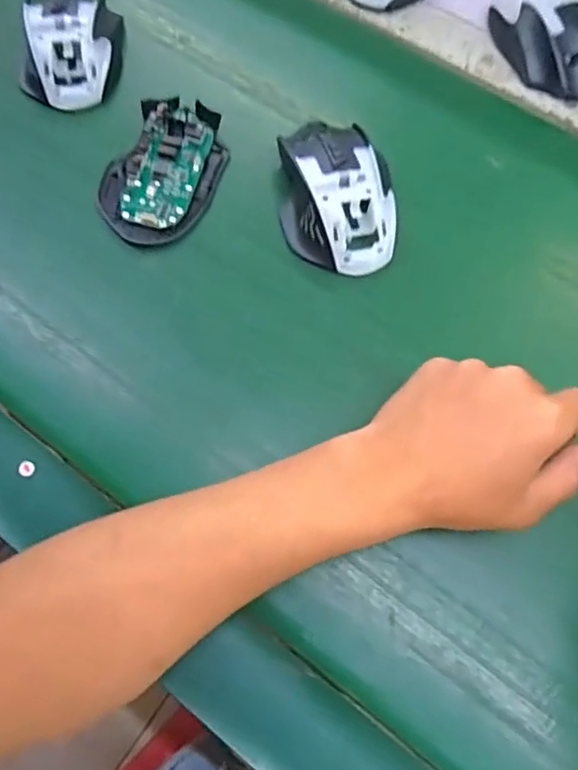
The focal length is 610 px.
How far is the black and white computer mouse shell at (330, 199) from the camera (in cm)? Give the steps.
Endpoints: (340, 125), (340, 275)
Physical size ≈ 9.9 cm
Size in pixels = 275 - 125 = 150 px
Depth = focal length * physical size / size in pixels = 610 * 9.9 / 150 = 40.3 cm
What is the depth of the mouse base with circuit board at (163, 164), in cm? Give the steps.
Endpoints: (202, 103), (126, 243)
Physical size ≈ 10.9 cm
Size in pixels = sqrt((202 - 126)^2 + (243 - 103)^2) = 159 px
Depth = focal length * physical size / size in pixels = 610 * 10.9 / 159 = 41.8 cm
